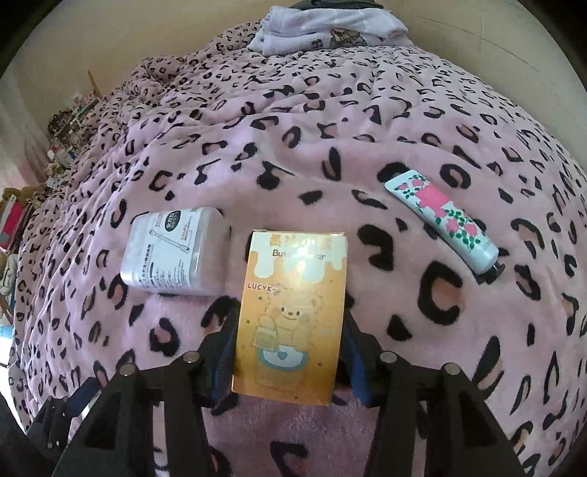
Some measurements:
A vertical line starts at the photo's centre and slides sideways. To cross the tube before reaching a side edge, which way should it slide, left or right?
right

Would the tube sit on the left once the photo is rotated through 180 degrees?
yes

